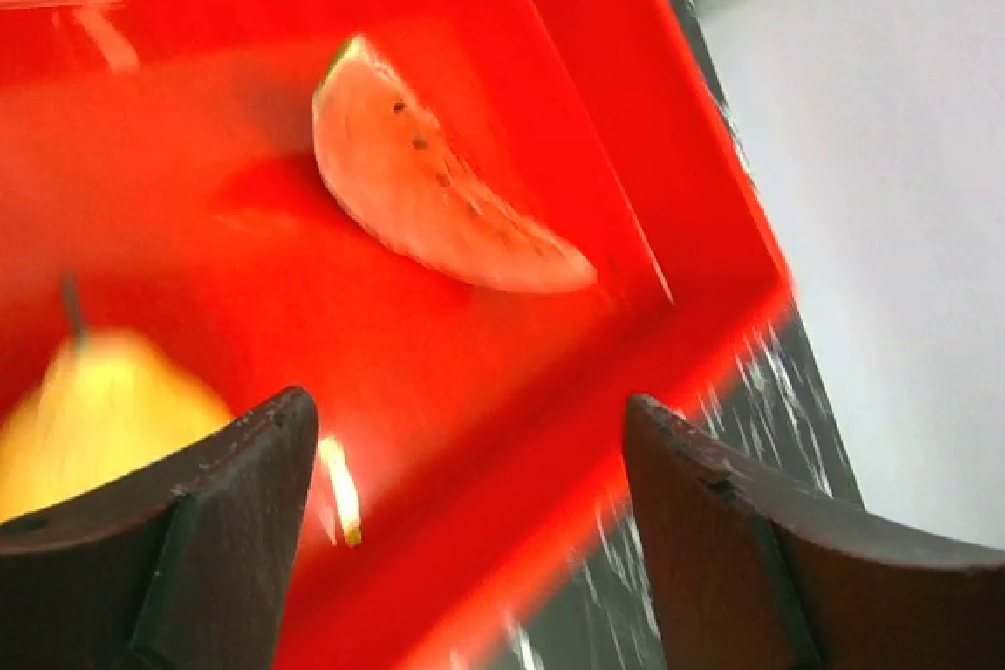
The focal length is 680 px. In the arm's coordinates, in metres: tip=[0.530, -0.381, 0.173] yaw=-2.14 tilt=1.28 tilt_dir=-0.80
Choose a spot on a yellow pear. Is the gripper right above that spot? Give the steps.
Yellow pear: at (112, 409)
Spot straight below the gripper: (231, 467)
Offset right in the picture ≈ -0.054 m
Offset up in the picture ≈ 0.007 m
Picture right, in the arm's axes = (cos(yaw), sin(yaw)) = (cos(-2.14), sin(-2.14)) = (-0.539, -0.842)
Picture up, in the arm's axes = (-sin(yaw), cos(yaw)) = (0.842, -0.539)
Move = offset right × picture right + offset up × picture up = -0.054 × (-0.539, -0.842) + 0.007 × (0.842, -0.539) = (0.035, 0.042) m
Goal = tip + move = (0.530, -0.381) + (0.035, 0.042) = (0.565, -0.339) m
Distance to move = √(0.035² + 0.042²) = 0.055 m
Lined up (within 0.02 m)? 0.055 ≥ 0.02, so no
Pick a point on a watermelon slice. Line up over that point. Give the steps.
Watermelon slice: at (391, 168)
Spot straight below the gripper: (231, 467)
Offset right in the picture ≈ 0.030 m
Offset up in the picture ≈ 0.116 m
Picture right, in the arm's axes = (cos(yaw), sin(yaw)) = (cos(-2.14), sin(-2.14)) = (-0.539, -0.842)
Picture up, in the arm's axes = (-sin(yaw), cos(yaw)) = (0.842, -0.539)
Move = offset right × picture right + offset up × picture up = 0.030 × (-0.539, -0.842) + 0.116 × (0.842, -0.539) = (0.082, -0.088) m
Goal = tip + move = (0.530, -0.381) + (0.082, -0.088) = (0.612, -0.469) m
Distance to move = √(0.082² + (-0.088)²) = 0.120 m
Lined up before the move (within 0.02 m)? 0.120 ≥ 0.02, so no
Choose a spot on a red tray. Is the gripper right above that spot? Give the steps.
Red tray: at (126, 49)
Spot straight below the gripper: (231, 467)
Offset right in the picture ≈ -0.066 m
Offset up in the picture ≈ 0.159 m
Picture right, in the arm's axes = (cos(yaw), sin(yaw)) = (cos(-2.14), sin(-2.14)) = (-0.539, -0.842)
Picture up, in the arm's axes = (-sin(yaw), cos(yaw)) = (0.842, -0.539)
Move = offset right × picture right + offset up × picture up = -0.066 × (-0.539, -0.842) + 0.159 × (0.842, -0.539) = (0.169, -0.030) m
Goal = tip + move = (0.530, -0.381) + (0.169, -0.030) = (0.699, -0.411) m
Distance to move = √(0.169² + (-0.030)²) = 0.172 m
Lined up (within 0.02 m)? 0.172 ≥ 0.02, so no
